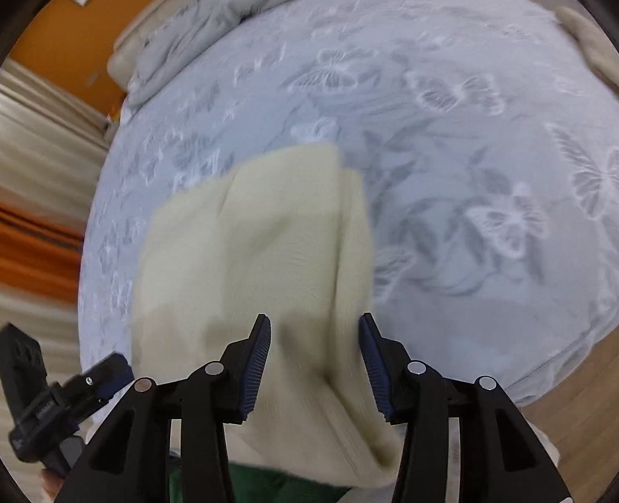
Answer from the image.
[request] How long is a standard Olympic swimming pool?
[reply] A standard Olympic pool is 50 metres long.
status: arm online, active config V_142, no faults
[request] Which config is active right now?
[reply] The active config is V_142.
[request] Between point (155,166) and point (161,219), which is at greater depth? Return JSON.
[reply] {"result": "point (155,166)"}
[request] what is distance of the point near (252,251) to the camera
Measure in centimeters. Return JSON.
[reply] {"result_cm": 17.2}
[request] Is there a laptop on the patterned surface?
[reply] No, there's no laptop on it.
[request] If you measured straight from point (252,95) to the point near (252,251) with a ruler, what would you get in centimeters? Return JSON.
[reply] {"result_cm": 31.7}
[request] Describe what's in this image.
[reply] Black gripper fingers are in front of a folded cream cloth lying on a pale surface with a butterfly and leaf pattern, with curtains and a wood-look floor at the edges.
[request] Of the two, point (446,283) and point (252,95), which one is farther back? Return JSON.
[reply] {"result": "point (252,95)"}
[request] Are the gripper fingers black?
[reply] Yes, the gripper fingers are black.
